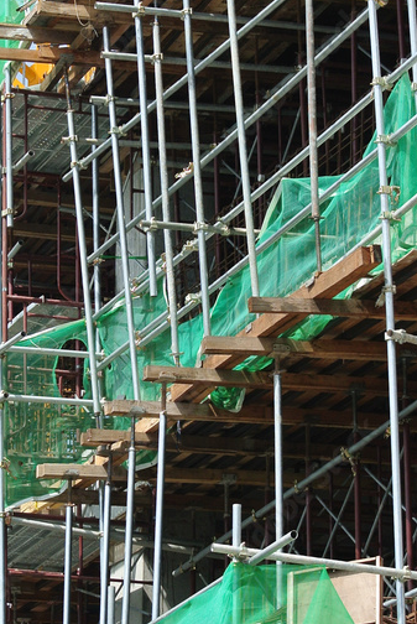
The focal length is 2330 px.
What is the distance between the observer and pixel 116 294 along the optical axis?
2656cm

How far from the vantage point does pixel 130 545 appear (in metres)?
23.5

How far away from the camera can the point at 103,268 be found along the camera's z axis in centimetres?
2948

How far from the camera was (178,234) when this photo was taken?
2713 cm

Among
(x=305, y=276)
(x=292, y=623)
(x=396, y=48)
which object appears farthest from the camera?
(x=396, y=48)

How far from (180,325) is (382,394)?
2529 millimetres

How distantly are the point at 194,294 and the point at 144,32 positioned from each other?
12.0 feet

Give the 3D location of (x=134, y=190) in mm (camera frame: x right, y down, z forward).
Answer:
(-907, -1489, 28482)

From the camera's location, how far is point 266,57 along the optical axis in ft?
85.1

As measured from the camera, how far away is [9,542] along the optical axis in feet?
90.5

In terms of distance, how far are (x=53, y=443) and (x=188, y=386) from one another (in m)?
4.31

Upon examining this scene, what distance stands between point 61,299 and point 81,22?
5.22 meters

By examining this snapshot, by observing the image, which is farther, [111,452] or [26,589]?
[26,589]

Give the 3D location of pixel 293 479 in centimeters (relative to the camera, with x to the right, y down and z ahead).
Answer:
(92, 180, 2510)

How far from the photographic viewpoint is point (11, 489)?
1028 inches

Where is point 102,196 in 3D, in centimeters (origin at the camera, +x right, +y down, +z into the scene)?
(-135, -147, 2959)

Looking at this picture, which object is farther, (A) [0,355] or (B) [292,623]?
(A) [0,355]

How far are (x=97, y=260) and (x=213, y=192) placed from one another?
289 cm

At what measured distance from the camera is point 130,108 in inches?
1082

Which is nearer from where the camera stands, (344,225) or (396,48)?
(344,225)

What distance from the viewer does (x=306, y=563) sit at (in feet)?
59.8

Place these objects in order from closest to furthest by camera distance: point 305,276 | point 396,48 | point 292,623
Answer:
point 292,623, point 305,276, point 396,48

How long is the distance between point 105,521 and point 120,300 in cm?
246
